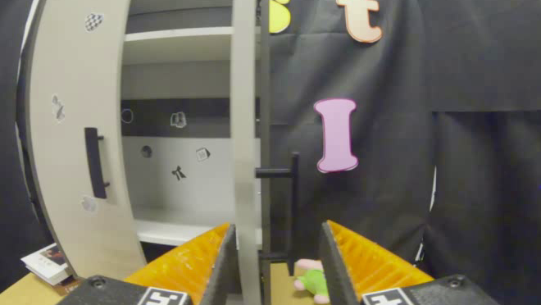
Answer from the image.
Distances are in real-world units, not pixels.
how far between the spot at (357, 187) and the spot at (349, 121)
12.3 inches or so.

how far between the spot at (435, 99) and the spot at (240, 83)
43.0 inches or so.

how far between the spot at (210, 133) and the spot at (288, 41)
21.1 inches or so.

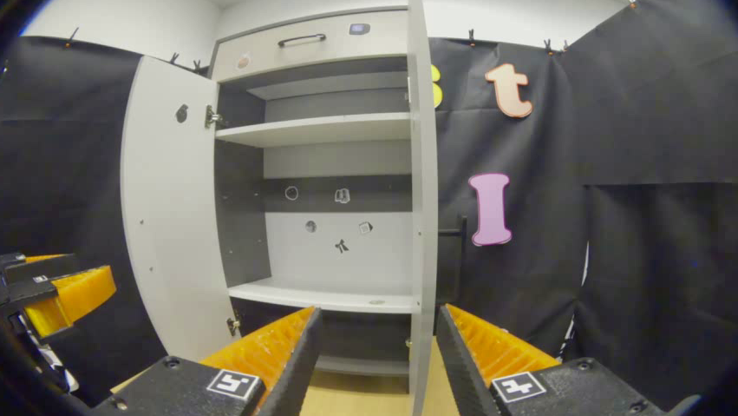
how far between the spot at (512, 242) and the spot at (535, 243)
4.4 inches or so.

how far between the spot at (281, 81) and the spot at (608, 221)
50.8 inches or so.

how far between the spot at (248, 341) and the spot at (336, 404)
28.6 inches or so.

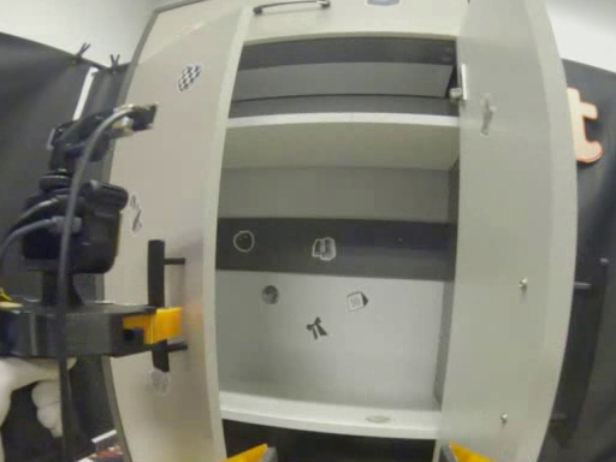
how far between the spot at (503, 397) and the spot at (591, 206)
38.4 inches or so.

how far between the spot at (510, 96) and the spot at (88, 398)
51.6 inches or so.

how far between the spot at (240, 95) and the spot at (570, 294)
30.5 inches or so.

